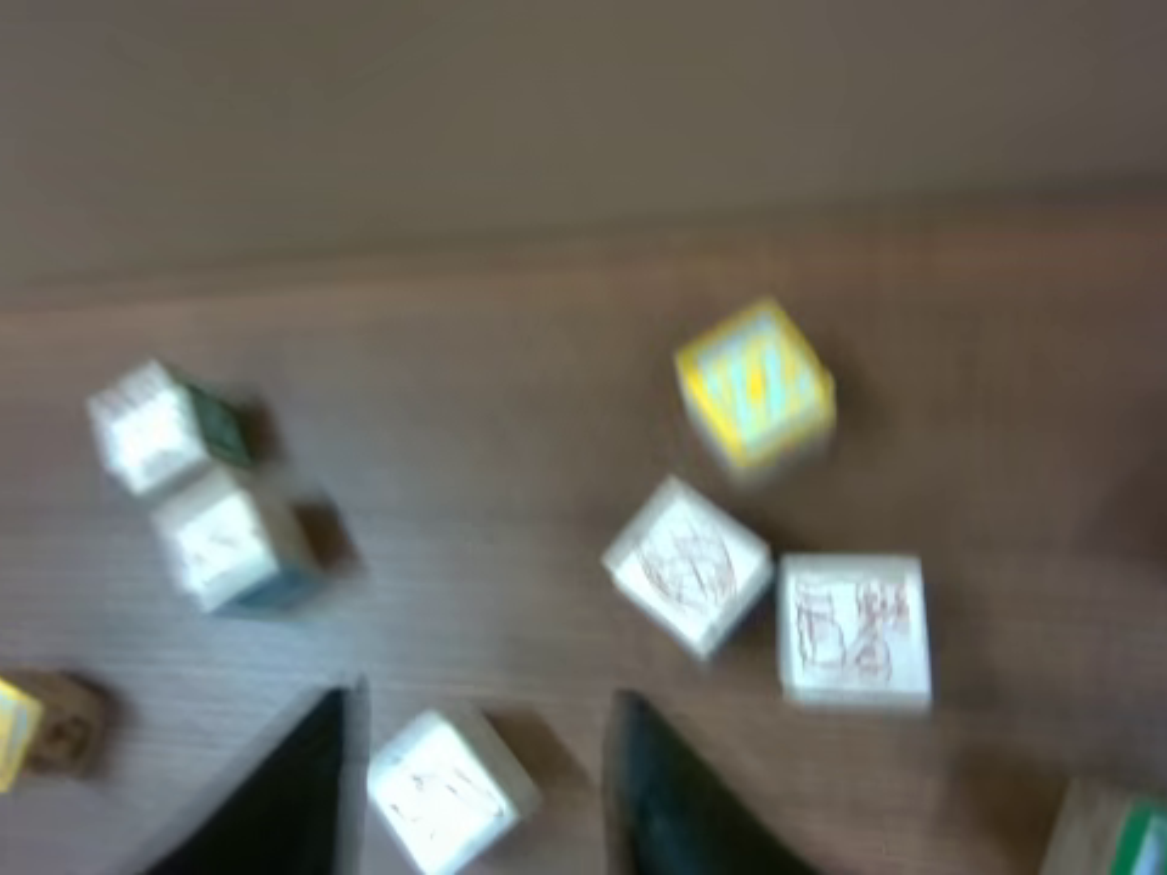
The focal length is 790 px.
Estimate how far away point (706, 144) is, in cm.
22.2
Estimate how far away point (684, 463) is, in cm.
23.7
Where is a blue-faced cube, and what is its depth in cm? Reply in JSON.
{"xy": [166, 428], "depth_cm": 25.7}
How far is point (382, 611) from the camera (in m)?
0.251
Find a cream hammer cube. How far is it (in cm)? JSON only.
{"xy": [691, 567], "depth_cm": 20.2}
